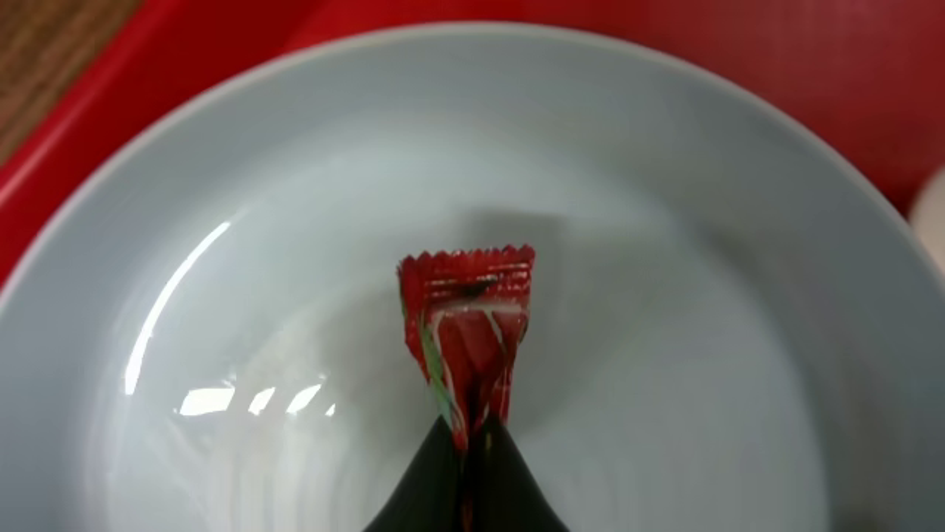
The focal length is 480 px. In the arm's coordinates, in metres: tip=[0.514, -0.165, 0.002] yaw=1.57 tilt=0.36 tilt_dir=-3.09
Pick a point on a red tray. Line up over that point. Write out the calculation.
Red tray: pixel (837, 58)
Going straight down, the gripper lands at: (469, 427)
Offset right in the image ≈ 0.071 m
Offset up in the image ≈ 0.075 m
Image right, in the arm's axes = (cos(yaw), sin(yaw)) = (cos(1.57), sin(1.57)) = (0.001, 1.000)
Image up, in the arm's axes = (-sin(yaw), cos(yaw)) = (-1.000, 0.001)
Move = offset right · image right + offset up · image up = 0.071 · (0.001, 1.000) + 0.075 · (-1.000, 0.001) = (-0.075, 0.071) m
Goal = tip + move = (0.514, -0.165) + (-0.075, 0.071) = (0.439, -0.094) m
Length of the move = √((-0.075)² + 0.071²) = 0.103 m
Lined up before the move (within 0.02 m)? 0.103 ≥ 0.02, so no
